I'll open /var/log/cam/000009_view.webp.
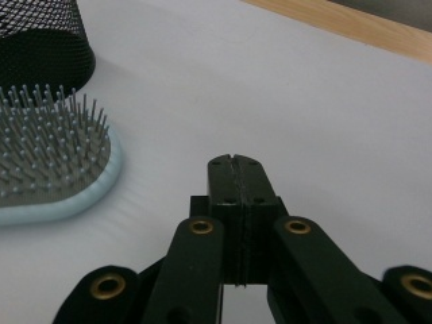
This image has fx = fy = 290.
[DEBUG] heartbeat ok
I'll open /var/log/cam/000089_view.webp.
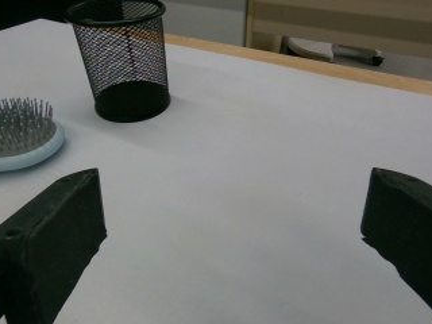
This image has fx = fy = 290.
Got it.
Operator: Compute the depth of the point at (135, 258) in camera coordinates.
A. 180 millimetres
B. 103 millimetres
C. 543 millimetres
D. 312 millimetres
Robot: A
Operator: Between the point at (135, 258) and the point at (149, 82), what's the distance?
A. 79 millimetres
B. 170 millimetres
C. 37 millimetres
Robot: B
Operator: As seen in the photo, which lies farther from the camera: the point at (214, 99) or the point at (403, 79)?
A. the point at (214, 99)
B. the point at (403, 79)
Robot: B
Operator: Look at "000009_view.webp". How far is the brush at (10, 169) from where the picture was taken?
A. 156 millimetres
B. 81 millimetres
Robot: A
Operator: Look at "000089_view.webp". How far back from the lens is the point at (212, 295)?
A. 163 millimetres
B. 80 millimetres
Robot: A
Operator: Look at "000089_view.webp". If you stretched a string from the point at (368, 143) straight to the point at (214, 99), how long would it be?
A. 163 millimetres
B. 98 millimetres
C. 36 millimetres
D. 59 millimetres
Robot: A
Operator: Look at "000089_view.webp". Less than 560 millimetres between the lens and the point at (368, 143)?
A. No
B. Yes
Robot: B
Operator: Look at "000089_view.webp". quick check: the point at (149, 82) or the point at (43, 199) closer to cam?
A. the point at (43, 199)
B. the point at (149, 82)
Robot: A
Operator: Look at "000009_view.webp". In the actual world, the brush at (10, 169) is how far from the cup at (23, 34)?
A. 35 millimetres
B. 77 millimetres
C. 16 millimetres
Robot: B
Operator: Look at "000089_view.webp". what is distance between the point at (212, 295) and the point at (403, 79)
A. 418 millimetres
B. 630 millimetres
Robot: A
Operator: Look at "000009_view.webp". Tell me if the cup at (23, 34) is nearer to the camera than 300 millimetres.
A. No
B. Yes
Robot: B
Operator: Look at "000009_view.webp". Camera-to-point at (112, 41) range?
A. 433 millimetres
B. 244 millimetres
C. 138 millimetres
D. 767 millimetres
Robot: B
